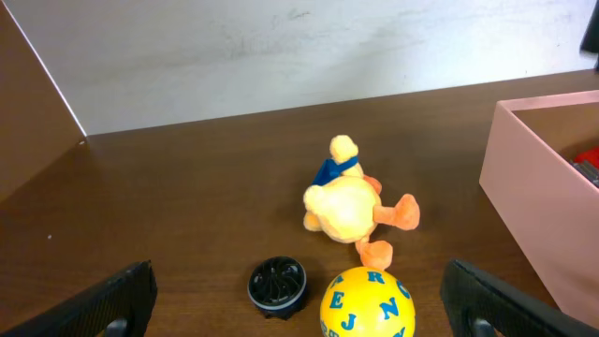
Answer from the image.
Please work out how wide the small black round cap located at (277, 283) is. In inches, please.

Approximately 2.0 in.

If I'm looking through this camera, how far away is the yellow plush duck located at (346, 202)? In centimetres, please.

Somewhere near 28.7 cm.

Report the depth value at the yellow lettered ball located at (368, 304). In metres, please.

Depth: 0.206 m.

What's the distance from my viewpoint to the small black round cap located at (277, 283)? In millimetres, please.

Maybe 262 mm.

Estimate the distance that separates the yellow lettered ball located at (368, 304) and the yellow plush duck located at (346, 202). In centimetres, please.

My estimate is 10.1 cm.

